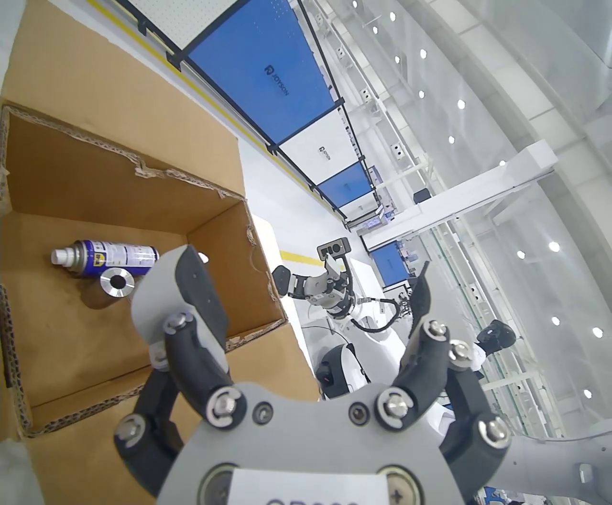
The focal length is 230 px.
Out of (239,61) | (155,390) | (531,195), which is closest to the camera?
(155,390)

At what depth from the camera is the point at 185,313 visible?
79 mm

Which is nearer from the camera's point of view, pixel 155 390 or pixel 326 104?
pixel 155 390

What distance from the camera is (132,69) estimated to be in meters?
0.243

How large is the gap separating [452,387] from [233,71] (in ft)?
9.239

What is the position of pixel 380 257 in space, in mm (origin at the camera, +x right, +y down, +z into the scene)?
(1951, 131, 6468)

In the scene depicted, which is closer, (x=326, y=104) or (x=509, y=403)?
(x=326, y=104)

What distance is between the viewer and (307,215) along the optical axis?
11.877ft

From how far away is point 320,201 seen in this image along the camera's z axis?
15.528ft

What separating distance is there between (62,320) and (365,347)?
18.27 inches

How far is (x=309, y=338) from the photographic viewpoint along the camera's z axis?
6.638 feet

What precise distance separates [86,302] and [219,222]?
22.1cm

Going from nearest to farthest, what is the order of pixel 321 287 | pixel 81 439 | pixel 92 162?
1. pixel 81 439
2. pixel 92 162
3. pixel 321 287

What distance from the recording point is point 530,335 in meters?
5.252

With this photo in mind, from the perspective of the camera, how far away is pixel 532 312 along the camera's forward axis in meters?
5.282

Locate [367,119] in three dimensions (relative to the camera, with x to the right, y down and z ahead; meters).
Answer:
(1.488, -3.521, 5.955)

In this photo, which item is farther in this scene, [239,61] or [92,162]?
[239,61]

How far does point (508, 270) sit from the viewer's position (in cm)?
561.2

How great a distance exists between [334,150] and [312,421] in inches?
156.11

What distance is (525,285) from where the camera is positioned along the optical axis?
538.1 cm

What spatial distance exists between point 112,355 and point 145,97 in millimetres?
318

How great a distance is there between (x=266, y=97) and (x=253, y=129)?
0.477 m

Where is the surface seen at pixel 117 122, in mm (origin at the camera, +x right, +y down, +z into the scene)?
(-202, -136, 224)
